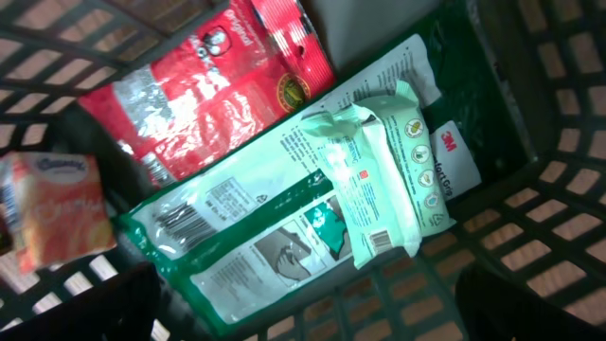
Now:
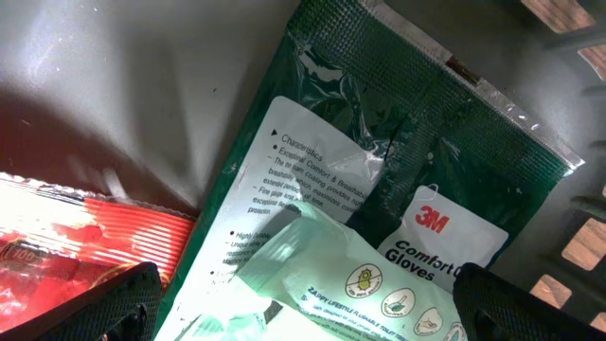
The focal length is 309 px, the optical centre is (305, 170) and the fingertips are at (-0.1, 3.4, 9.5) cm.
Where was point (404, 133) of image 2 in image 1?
[455, 90]
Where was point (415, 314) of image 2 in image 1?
[424, 166]
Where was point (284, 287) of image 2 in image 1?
[379, 112]
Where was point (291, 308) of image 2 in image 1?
[379, 120]
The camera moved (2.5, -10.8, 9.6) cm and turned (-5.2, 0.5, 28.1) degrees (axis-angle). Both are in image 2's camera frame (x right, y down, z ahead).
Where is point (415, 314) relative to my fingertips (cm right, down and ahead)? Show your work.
Match in image 1: (424, 166)
Lens distortion: small
With the camera's turn undone = (424, 166) rotated by (5.2, -0.5, -28.1) degrees = (400, 83)
Shift in y = 83 - 314 = -231 px
Pixels from centre = 83 - 170 = -87 px
Depth = (focal length × move down - pixels from centre × move ahead) / shift = (309 × (-10.8) - (-87) × 9.6) / (-231) = (-3337.2 - (-835.2)) / (-231) = -2502 / (-231) = 10.8 cm
Right of the camera = (x - centre x) × depth / focal length = (415 - 305) × 10.8 / 309 = 3.8 cm
Down from the camera = (y - centre y) × depth / focal length = (314 - 170) × 10.8 / 309 = 5.0 cm
From the fingertips = (right, down, depth) - fingertips = (3.8, 5.0, 10.8) - (-0.1, 3.4, 9.5) = (3.9, 1.6, 1.3) cm
If I closed now, would that point be between the fingertips? no
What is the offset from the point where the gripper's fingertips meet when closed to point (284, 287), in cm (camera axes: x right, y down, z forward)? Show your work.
Match in image 1: (379, 112)
Lens distortion: small
With the camera's turn undone = (379, 112) rotated by (5.2, -0.5, -28.1) degrees = (334, 55)
Shift in y = 55 - 287 = -232 px
Pixels from centre = 55 - 170 = -115 px
Depth = (focal length × move down - pixels from centre × move ahead) / shift = (309 × (-10.8) - (-115) × 9.6) / (-232) = (-3337.2 - (-1104)) / (-232) = -2233.2 / (-232) = 9.6 cm
Right of the camera = (x - centre x) × depth / focal length = (284 - 305) × 9.6 / 309 = -0.7 cm
Down from the camera = (y - centre y) × depth / focal length = (287 - 170) × 9.6 / 309 = 3.6 cm
From the fingertips = (right, down, depth) - fingertips = (-0.7, 3.6, 9.6) - (-0.1, 3.4, 9.5) = (-0.6, 0.2, 0.1) cm
If I closed now, would that point be between the fingertips? yes
